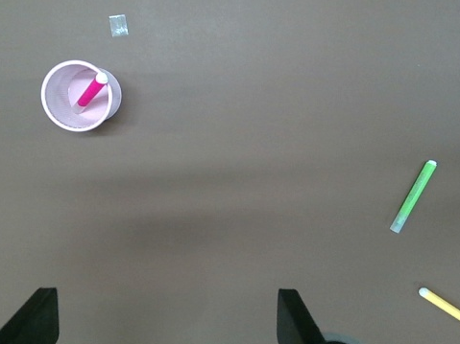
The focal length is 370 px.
Q: In the direction the gripper is pointing, how far off is the marker at (x=90, y=93)?
a. 64.6 cm
b. 35.6 cm
c. 19.6 cm
d. 10.8 cm
A: b
Q: State the lateral offset of the marker at (x=90, y=93) with respect to the gripper tips.
a. right 13.0 cm
b. left 13.0 cm
A: b
